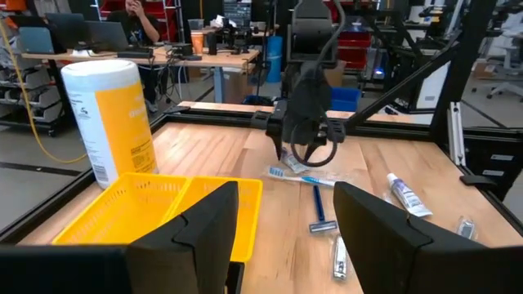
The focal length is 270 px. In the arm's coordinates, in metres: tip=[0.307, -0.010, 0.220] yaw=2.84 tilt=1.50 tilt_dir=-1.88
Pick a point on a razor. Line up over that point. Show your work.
Razor: at (321, 214)
Where the gripper would land: below the picture
Gap right in the picture ≈ 0.091 m
Gap up in the picture ≈ 0.250 m
Picture right, in the arm's axes = (cos(yaw), sin(yaw)) = (cos(2.84), sin(2.84)) = (-0.955, 0.297)
Picture up, in the arm's axes = (-sin(yaw), cos(yaw)) = (-0.297, -0.955)
Move = gap right × picture right + gap up × picture up = 0.091 × (-0.955, 0.297) + 0.250 × (-0.297, -0.955) = (-0.161, -0.212) m
New position = tip + move = (0.307, -0.010) + (-0.161, -0.212) = (0.146, -0.222) m
Distance to move = √((-0.161)² + (-0.212)²) = 0.266 m
Already lined up (within 0.02 m)? 0.266 ≥ 0.02, so no
